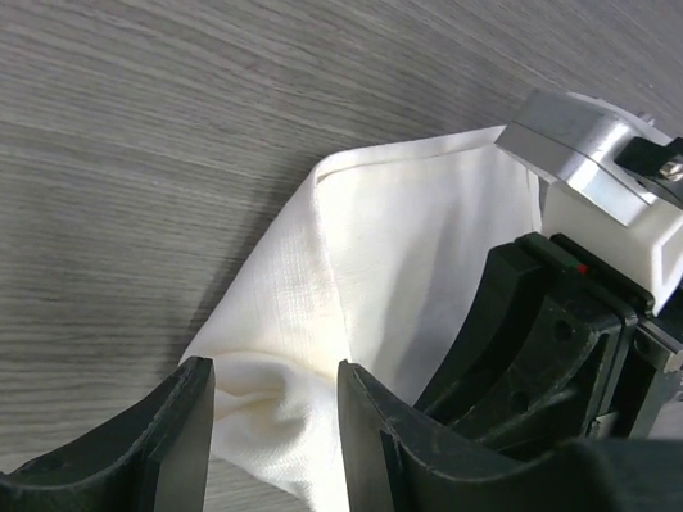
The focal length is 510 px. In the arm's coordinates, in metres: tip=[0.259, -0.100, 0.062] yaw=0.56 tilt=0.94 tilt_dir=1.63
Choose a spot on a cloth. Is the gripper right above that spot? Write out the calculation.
Cloth: at (363, 272)
Where the gripper would land: (214, 352)
Error right in the picture ~ 0.079 m
Error up in the picture ~ 0.028 m
Picture right, in the arm's axes = (cos(yaw), sin(yaw)) = (cos(0.56), sin(0.56)) = (0.847, 0.531)
Picture up, in the arm's axes = (-sin(yaw), cos(yaw)) = (-0.531, 0.847)
Move = error right * picture right + error up * picture up = 0.079 * (0.847, 0.531) + 0.028 * (-0.531, 0.847) = (0.052, 0.066) m
Target = tip + move = (0.259, -0.100) + (0.052, 0.066) = (0.311, -0.034) m
Length of the move = sqrt(0.052**2 + 0.066**2) = 0.084 m
Lined up (within 0.02 m)? 0.084 >= 0.02, so no
